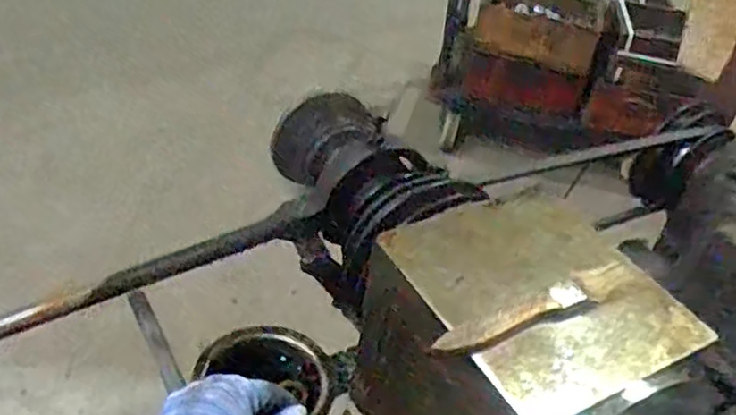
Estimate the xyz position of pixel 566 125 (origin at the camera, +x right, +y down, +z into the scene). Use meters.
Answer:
(0.661, -0.272, 2.304)

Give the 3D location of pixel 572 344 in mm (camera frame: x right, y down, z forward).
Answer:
(125, 84, 423)

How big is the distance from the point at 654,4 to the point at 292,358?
215.6cm

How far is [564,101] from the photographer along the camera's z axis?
7.594 feet

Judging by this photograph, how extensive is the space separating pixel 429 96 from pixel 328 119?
1.879 metres

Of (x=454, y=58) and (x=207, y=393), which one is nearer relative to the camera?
(x=207, y=393)

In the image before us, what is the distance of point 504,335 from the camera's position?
0.422 meters

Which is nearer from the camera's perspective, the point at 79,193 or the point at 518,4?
the point at 79,193

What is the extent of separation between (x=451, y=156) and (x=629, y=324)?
2.107 metres

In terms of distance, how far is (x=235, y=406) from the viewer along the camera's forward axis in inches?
19.21

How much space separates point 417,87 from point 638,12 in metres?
0.773

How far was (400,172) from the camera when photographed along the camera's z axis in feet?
2.003

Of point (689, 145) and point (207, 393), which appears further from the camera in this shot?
point (689, 145)

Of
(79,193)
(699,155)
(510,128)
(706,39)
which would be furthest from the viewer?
(510,128)

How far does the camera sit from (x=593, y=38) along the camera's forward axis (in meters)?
2.267

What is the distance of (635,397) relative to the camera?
1.317 feet

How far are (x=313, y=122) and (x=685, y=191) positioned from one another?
0.427m

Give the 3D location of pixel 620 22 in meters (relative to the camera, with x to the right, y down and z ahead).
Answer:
(0.807, -0.590, 2.215)

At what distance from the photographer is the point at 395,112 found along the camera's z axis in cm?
249.1

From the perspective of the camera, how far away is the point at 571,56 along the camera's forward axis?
228.8 centimetres

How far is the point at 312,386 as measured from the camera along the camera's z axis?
2.242ft

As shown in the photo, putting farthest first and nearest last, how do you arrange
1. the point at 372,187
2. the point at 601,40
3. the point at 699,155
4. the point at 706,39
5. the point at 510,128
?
1. the point at 510,128
2. the point at 601,40
3. the point at 706,39
4. the point at 699,155
5. the point at 372,187

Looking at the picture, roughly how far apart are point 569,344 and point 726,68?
26.40 inches
